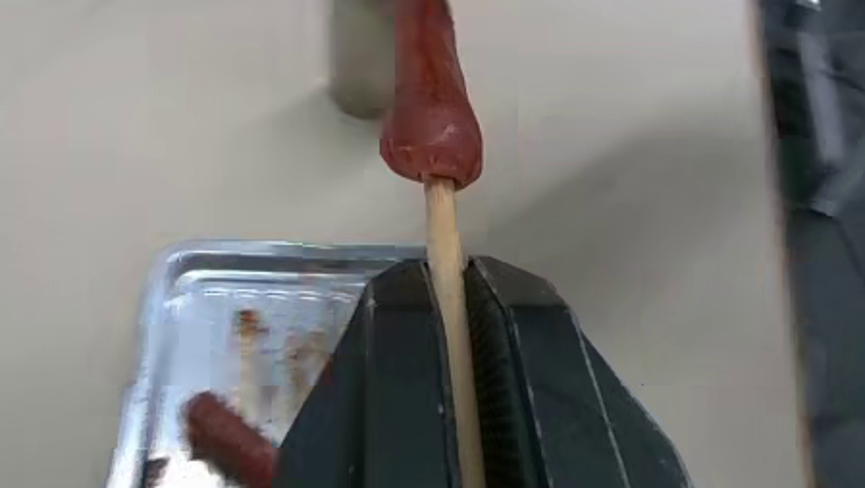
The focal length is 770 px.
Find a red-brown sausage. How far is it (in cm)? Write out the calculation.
Position in the image: (222, 434)
Edges: (217, 467), (251, 427)
Apparent size = sqrt((251 - 217)**2 + (467 - 427)**2) = 52 px
Actual size ~ 1.7 cm
Distance from the camera = focal length * actual size / apparent size = 770 * 1.7 / 52 = 25.2 cm
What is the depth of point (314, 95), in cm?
41.9
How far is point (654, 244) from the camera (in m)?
0.35
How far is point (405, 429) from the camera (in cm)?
6.3
